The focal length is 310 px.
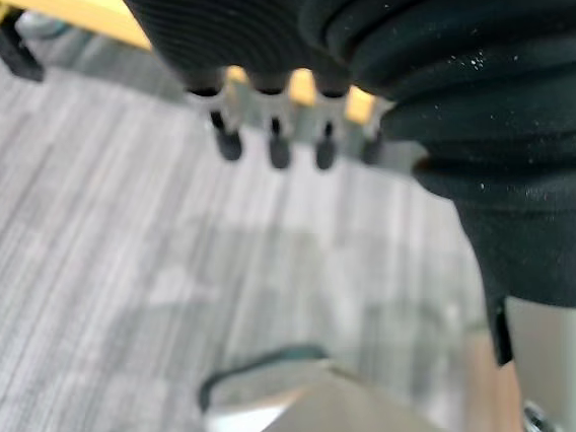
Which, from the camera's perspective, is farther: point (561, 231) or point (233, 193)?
point (233, 193)

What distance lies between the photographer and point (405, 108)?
0.068 meters

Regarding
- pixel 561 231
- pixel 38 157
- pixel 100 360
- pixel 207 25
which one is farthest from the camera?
pixel 38 157

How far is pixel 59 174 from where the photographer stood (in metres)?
0.481

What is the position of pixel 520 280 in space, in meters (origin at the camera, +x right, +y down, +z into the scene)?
(0.054, 0.015, 0.070)

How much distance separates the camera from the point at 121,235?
471mm

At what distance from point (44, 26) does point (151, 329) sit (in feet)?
1.842

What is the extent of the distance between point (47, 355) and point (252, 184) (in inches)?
14.94

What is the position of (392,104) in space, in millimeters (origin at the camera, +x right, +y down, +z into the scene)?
(25, -26, 74)

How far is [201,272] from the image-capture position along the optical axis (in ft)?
1.565

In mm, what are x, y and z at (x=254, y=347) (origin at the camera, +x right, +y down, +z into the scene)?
(-51, 197, 455)

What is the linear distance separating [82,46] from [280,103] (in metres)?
0.632

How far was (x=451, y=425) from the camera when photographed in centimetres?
48.1

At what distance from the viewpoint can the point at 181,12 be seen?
76 millimetres

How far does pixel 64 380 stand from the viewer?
15.48 inches

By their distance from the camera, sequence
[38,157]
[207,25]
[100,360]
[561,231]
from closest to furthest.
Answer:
[561,231] < [207,25] < [100,360] < [38,157]

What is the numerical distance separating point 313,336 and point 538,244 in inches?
17.96

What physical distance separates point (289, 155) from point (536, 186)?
123 millimetres

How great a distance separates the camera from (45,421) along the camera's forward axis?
0.374m

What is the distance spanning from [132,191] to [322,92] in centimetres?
46.0

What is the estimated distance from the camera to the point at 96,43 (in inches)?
22.75

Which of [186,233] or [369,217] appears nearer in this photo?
[186,233]

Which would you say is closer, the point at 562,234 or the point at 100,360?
the point at 562,234
